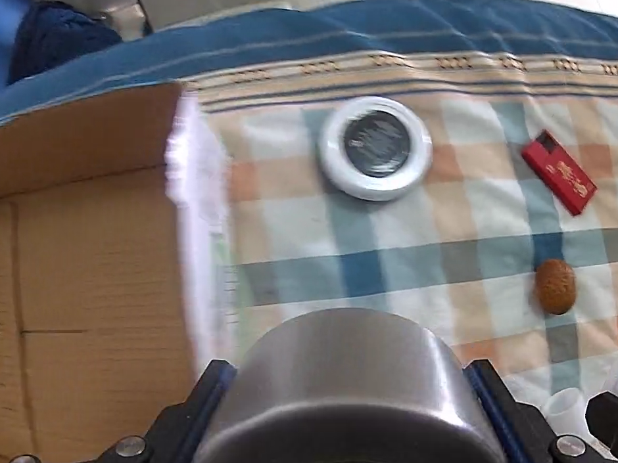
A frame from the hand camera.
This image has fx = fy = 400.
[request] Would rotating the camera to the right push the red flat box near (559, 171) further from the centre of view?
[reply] No.
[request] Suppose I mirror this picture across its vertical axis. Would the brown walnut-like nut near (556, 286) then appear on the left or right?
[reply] Left.
